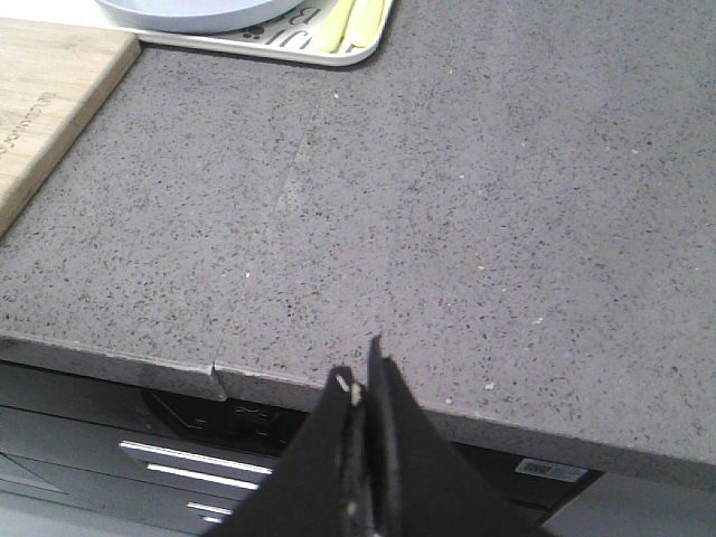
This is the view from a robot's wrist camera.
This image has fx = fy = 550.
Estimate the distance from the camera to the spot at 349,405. ~9.4 cm.
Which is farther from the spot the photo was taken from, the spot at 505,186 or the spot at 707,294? The spot at 505,186.
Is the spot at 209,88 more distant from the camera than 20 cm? Yes.
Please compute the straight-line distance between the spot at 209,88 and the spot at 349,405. ~37.4 cm.
